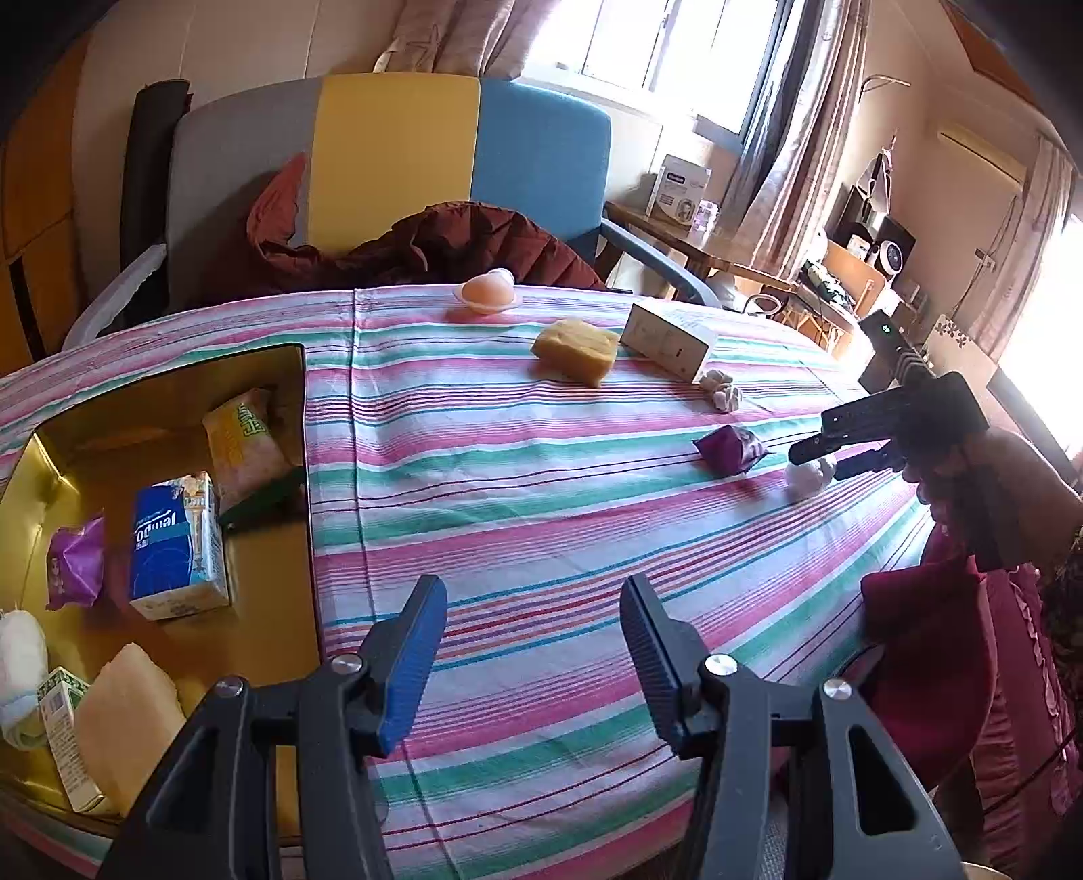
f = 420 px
To grasp the yellow soap block @ (573, 346), the gripper must open about 70mm.
In the comparison between the white box @ (660, 331) and the yellow soap block @ (573, 346), the closer to the camera is the yellow soap block.
The distance separating the purple packet @ (731, 450) and the white box @ (660, 331) is roughly 173mm.
